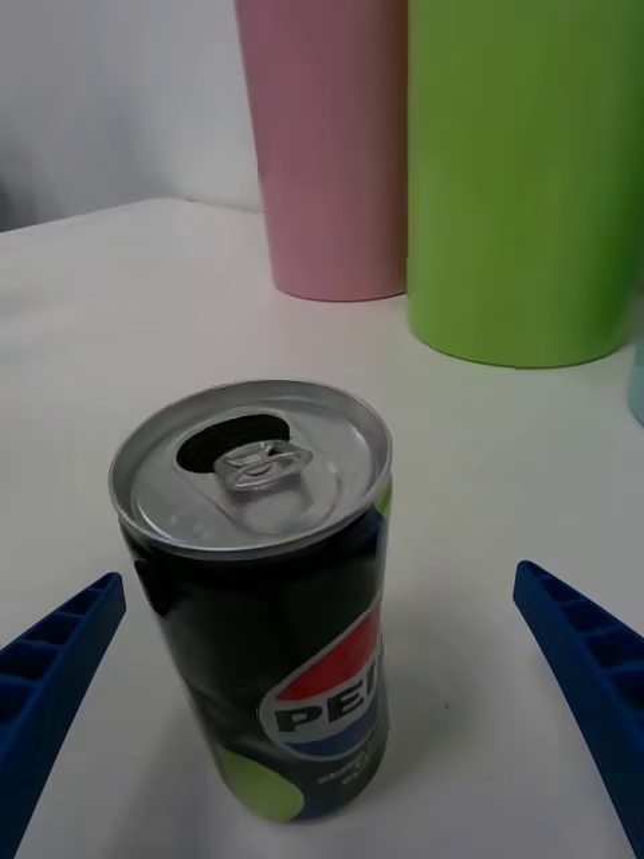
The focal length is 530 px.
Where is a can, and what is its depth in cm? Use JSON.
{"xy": [262, 546], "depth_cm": 8.1}
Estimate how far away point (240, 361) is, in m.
0.358
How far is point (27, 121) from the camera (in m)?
1.208
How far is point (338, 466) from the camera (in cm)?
9.6
